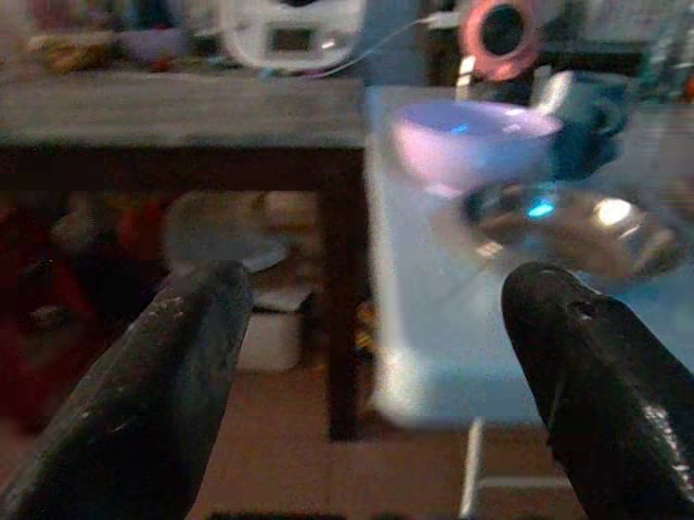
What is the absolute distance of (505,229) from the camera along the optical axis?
329 millimetres

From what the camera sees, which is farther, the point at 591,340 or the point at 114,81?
the point at 114,81

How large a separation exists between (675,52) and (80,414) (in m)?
0.973

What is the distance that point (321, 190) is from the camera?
2.010 ft

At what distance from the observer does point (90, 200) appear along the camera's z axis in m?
1.079

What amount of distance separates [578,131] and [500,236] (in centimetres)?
17.1

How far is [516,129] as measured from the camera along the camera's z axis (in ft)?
1.431

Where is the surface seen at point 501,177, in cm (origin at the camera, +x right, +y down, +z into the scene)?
(12.8, -7.2, 37.3)

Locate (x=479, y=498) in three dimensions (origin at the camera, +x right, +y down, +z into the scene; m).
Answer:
(0.241, 0.446, 0.824)

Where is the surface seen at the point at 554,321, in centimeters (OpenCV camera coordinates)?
(3.5, 1.0, 7.7)

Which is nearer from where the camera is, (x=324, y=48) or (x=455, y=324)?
(x=455, y=324)

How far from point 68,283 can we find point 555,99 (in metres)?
1.040

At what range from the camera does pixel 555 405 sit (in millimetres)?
76

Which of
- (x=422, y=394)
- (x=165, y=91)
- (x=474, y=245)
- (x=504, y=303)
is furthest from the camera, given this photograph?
(x=165, y=91)

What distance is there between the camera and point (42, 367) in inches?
35.98

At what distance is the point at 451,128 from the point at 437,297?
250 mm

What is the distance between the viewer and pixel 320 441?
3.111 ft

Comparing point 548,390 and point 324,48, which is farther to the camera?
point 324,48

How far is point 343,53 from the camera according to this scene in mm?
858

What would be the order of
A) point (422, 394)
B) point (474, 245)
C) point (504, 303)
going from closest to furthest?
point (504, 303)
point (422, 394)
point (474, 245)

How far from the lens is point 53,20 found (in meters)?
0.905

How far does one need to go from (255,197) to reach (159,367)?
3.928 ft

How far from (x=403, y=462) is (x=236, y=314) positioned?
931 millimetres
